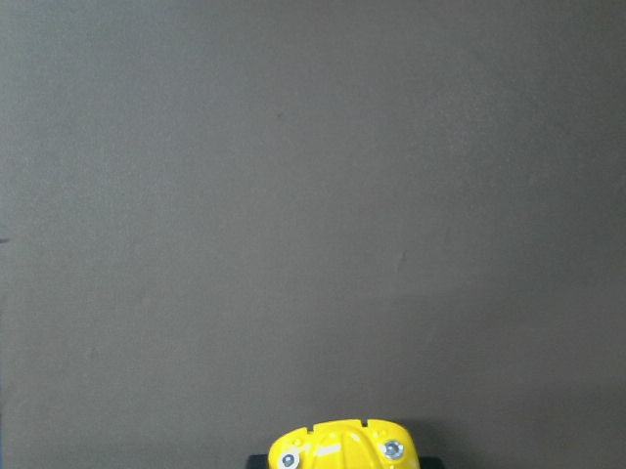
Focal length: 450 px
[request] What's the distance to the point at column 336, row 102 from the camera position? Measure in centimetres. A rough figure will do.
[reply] I'd estimate 18 centimetres.
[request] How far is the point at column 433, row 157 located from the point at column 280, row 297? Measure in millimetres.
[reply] Best guess: 82 millimetres.
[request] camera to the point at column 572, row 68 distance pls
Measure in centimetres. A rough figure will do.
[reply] It's about 18 centimetres away.
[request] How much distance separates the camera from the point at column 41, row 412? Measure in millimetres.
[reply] 174 millimetres or so.
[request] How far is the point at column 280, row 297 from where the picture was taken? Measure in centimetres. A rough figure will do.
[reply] 18 centimetres.
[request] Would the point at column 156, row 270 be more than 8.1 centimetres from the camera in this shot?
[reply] yep
